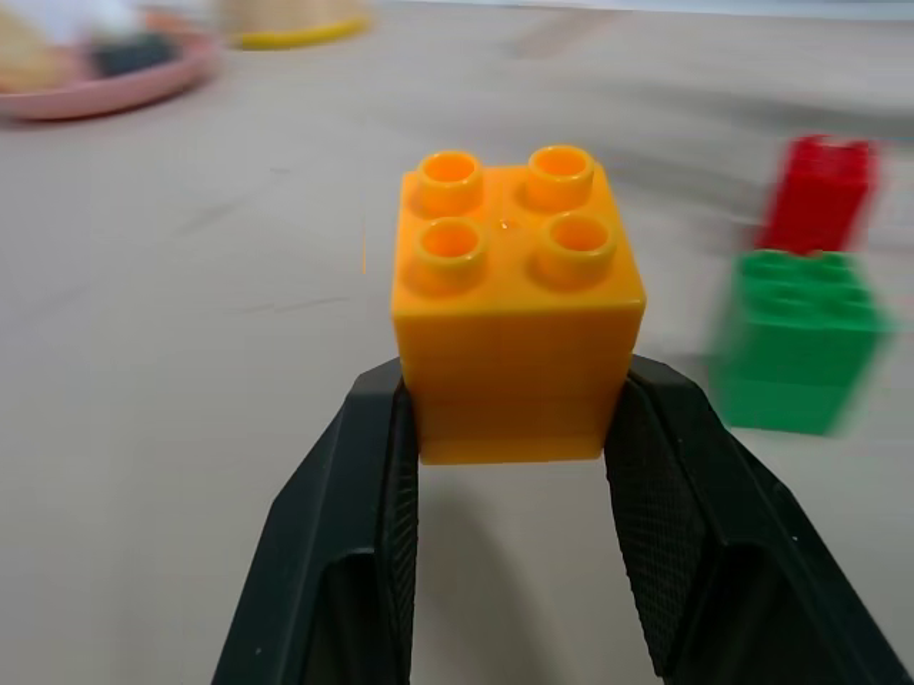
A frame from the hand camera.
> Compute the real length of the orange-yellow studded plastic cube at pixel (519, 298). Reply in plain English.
I'd put the orange-yellow studded plastic cube at pixel (519, 298) at 0.048 metres.
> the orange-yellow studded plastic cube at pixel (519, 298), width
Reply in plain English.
Maybe 0.032 metres.
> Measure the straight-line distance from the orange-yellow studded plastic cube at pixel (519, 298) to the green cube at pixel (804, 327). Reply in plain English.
Roughly 0.101 metres in a straight line.
